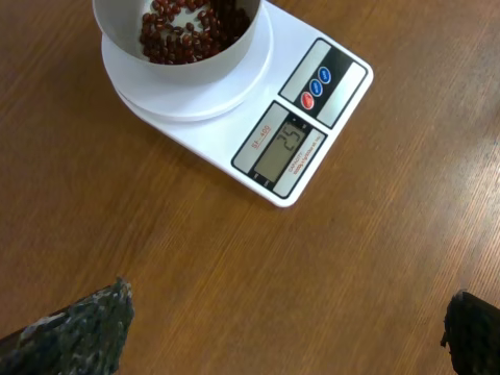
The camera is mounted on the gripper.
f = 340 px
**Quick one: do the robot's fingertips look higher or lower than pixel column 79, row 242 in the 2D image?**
Lower

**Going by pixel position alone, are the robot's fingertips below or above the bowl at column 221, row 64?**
Below

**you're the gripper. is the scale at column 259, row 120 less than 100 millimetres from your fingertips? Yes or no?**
No

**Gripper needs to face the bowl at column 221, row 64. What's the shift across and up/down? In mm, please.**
Left: 53 millimetres / up: 45 millimetres

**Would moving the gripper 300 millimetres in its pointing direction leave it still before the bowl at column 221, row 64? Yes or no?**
No

